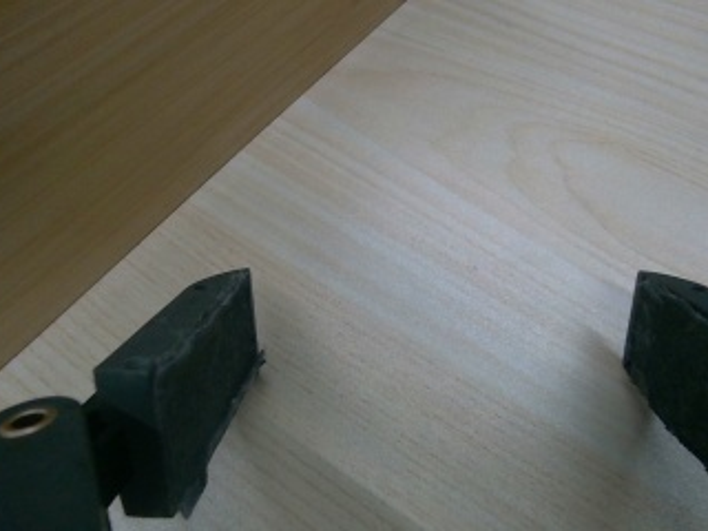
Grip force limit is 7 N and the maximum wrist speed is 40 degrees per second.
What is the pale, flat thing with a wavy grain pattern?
A light wood-grain surface
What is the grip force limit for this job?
The grip force limit is 7 N.
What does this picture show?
Two dark gripper fingers are held open over an empty, pale wood-grain surface, with a browner wood-grain area beside it.
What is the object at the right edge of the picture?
A dark gripper finger
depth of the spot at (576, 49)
14.7 cm
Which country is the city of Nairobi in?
Kenya
